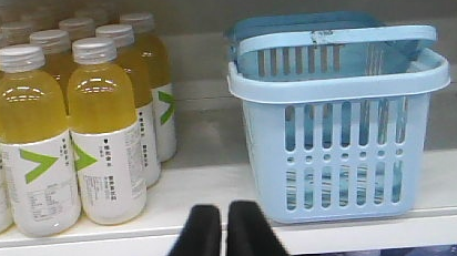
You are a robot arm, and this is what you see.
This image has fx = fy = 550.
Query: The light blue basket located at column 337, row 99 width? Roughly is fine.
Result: 16 cm
